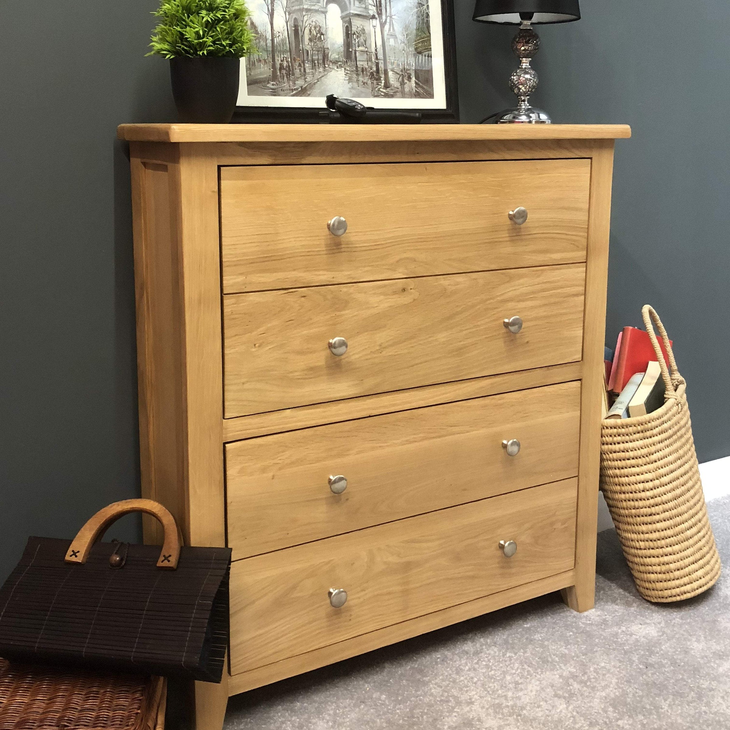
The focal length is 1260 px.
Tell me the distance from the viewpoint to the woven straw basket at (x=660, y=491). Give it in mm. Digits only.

2641

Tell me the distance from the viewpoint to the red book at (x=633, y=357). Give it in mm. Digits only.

2843

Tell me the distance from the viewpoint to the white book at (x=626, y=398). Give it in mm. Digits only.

2729

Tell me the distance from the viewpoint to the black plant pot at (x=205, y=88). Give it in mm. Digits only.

2180

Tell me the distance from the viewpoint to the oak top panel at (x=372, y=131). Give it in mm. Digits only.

2190

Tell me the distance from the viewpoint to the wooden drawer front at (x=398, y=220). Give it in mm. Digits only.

2273

